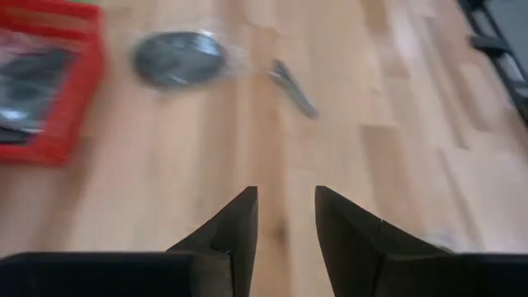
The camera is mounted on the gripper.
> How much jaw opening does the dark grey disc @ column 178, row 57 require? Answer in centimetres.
10.0 centimetres
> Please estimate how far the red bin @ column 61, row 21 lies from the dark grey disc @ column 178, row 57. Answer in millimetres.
109 millimetres
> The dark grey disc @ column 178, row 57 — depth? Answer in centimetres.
29.5 centimetres
